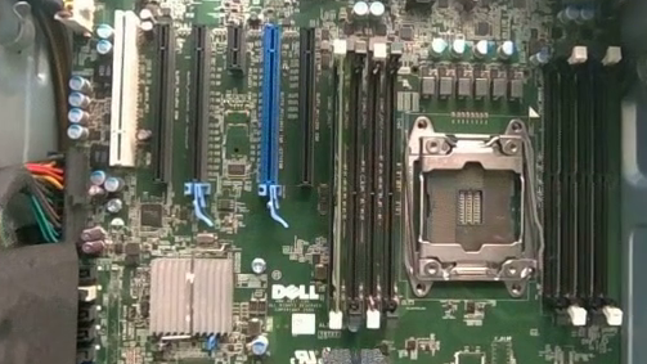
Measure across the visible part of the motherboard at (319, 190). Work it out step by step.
Physical size ≈ 30.8 cm
Edges: (89, 190), (616, 190)
Apparent size = 616 - 89 = 527 px
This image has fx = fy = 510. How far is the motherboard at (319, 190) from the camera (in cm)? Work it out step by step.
Depth = focal length × physical size / apparent size = 510 × 30.8 / 527 = 29.8 cm
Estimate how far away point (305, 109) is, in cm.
29.5
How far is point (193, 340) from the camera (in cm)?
29.1
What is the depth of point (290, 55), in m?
0.300
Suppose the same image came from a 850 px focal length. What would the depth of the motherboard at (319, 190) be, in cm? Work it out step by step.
Depth = focal length × physical size / apparent size = 850 × 30.8 / 527 = 49.7 cm
